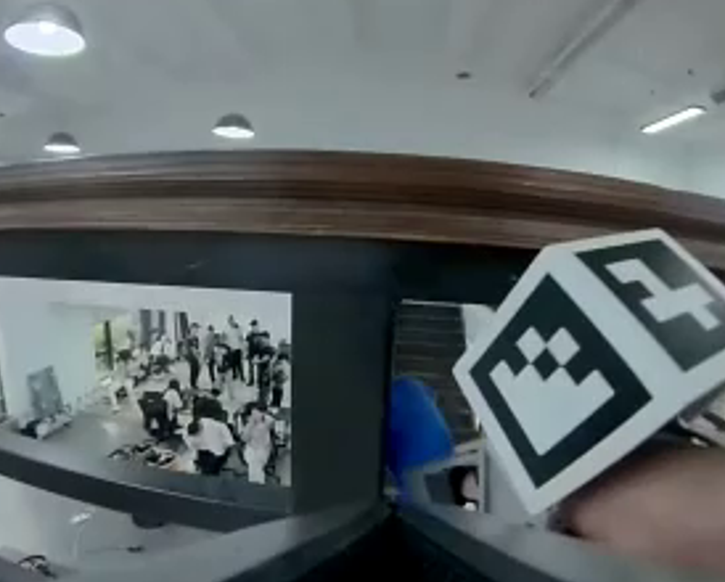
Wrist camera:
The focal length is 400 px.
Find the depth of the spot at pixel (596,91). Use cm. 493.9
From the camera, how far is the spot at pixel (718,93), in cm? 305.3
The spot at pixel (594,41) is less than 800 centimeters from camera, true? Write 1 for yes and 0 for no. 1
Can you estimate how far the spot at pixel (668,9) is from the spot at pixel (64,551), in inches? 344.1
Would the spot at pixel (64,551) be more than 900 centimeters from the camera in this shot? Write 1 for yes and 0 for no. 0
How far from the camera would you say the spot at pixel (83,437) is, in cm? 617.9
